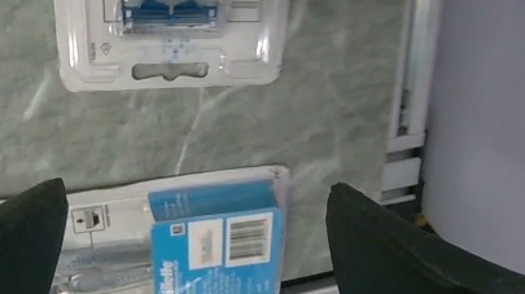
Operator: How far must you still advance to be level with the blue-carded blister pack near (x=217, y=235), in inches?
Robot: 1.9 inches
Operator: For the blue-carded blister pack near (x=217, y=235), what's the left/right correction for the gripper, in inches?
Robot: right by 0.3 inches
